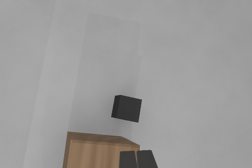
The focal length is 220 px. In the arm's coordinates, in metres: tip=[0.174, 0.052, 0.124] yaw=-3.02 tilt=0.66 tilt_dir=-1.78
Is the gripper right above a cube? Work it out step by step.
Cube: pixel (126, 108)
Spot straight below the gripper: (121, 152)
Gap right in the picture ≈ 0.015 m
Gap up in the picture ≈ 0.028 m
Picture right, in the arm's axes = (cos(yaw), sin(yaw)) = (cos(-3.02), sin(-3.02)) = (-0.993, -0.121)
Picture up, in the arm's axes = (-sin(yaw), cos(yaw)) = (0.121, -0.993)
Move = gap right · picture right + gap up · picture up = 0.015 · (-0.993, -0.121) + 0.028 · (0.121, -0.993) = (-0.012, -0.030) m
Goal = tip + move = (0.174, 0.052) + (-0.012, -0.030) = (0.162, 0.022) m
Distance to move = √((-0.012)² + (-0.030)²) = 0.032 m
Lined up (within 0.02 m)? 0.032 ≥ 0.02, so no
